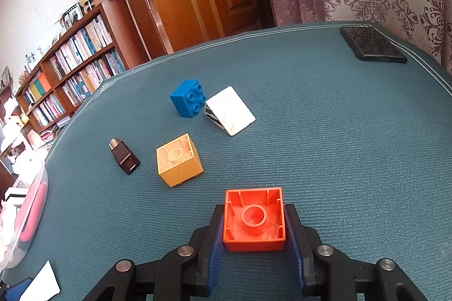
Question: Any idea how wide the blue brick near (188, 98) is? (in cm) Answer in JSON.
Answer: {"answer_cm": 3.4}

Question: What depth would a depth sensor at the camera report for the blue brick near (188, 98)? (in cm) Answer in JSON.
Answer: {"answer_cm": 20.7}

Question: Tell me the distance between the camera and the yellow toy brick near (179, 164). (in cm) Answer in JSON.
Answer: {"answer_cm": 14.9}

